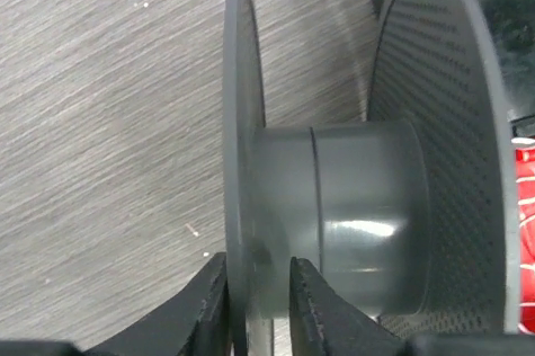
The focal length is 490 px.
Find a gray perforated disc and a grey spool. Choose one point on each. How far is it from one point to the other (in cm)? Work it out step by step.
Gray perforated disc: pixel (435, 82), depth ~ 14.6 cm
Grey spool: pixel (379, 198), depth ~ 16.1 cm
Offset in the image plane ~ 3.7 cm
Depth offset = 16.1 - 14.6 = 1.5 cm
Straight-line distance = sqrt(offset in the image plane**2 + depth offset**2) = sqrt(3.7**2 + 1.5**2) = 4.0 cm
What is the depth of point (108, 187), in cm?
31.1
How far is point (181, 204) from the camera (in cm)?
31.0
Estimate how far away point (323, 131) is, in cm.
17.2
